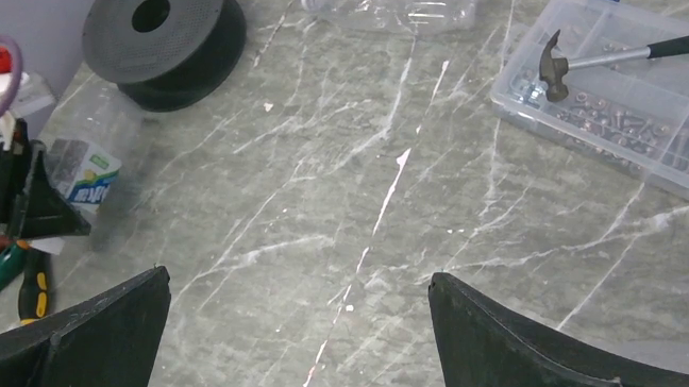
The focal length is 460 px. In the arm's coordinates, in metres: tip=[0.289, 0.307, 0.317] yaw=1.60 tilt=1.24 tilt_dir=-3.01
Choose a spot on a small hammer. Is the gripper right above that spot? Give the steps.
Small hammer: pixel (671, 46)
Spot straight below the gripper: (412, 353)
Gap right in the image ≈ 0.242 m
Gap up in the image ≈ 0.239 m
Image right, in the arm's axes = (cos(yaw), sin(yaw)) = (cos(1.60), sin(1.60)) = (-0.029, 1.000)
Image up, in the arm's axes = (-sin(yaw), cos(yaw)) = (-1.000, -0.029)
Move = gap right · image right + gap up · image up = 0.242 · (-0.029, 1.000) + 0.239 · (-1.000, -0.029) = (-0.246, 0.235) m
Target = tip + move = (0.289, 0.307) + (-0.246, 0.235) = (0.043, 0.542) m
Distance to move = √((-0.246)² + 0.235²) = 0.340 m
Lined up (within 0.02 m)? 0.340 ≥ 0.02, so no
